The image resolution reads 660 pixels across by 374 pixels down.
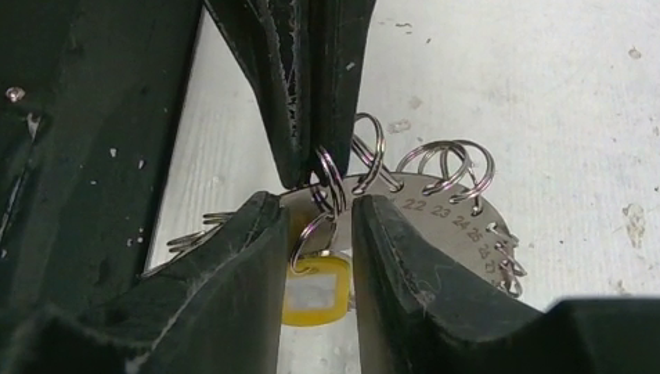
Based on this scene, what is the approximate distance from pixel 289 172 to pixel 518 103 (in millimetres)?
204

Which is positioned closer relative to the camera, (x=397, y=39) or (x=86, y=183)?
(x=86, y=183)

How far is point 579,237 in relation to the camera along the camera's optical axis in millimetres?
288

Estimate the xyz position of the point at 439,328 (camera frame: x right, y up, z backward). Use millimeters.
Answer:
(12, -16, -68)

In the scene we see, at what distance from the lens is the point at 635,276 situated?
0.931 ft

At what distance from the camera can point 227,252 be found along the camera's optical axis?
10.3 cm

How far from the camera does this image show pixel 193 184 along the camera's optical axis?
0.285 m

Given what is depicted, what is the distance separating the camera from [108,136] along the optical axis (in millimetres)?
289

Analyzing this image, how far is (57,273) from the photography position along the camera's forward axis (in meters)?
0.265

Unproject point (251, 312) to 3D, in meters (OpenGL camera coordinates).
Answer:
(-0.013, -0.020, -0.099)

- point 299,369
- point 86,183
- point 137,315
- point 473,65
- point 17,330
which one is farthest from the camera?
point 473,65

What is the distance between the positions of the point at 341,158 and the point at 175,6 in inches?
8.44

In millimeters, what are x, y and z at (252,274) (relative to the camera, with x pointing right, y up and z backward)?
(-13, -14, -101)

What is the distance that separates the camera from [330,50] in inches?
5.10

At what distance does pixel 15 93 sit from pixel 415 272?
26.5cm

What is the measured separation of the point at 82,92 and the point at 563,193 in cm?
24.3

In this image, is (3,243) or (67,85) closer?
(3,243)

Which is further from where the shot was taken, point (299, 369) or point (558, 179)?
point (558, 179)

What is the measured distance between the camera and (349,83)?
0.134m

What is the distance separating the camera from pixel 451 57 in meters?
0.320

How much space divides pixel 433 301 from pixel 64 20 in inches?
11.51

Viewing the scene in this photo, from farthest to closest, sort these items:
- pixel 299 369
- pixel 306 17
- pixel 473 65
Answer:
pixel 473 65 → pixel 299 369 → pixel 306 17
